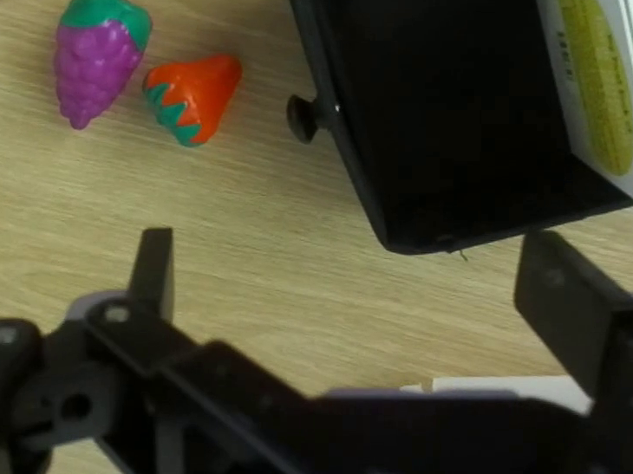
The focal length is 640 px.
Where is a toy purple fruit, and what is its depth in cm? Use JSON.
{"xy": [102, 36], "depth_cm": 30.3}
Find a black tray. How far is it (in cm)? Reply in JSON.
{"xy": [433, 106], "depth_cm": 32.2}
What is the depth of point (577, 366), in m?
0.134
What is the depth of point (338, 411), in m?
0.083
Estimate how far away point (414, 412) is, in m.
0.093
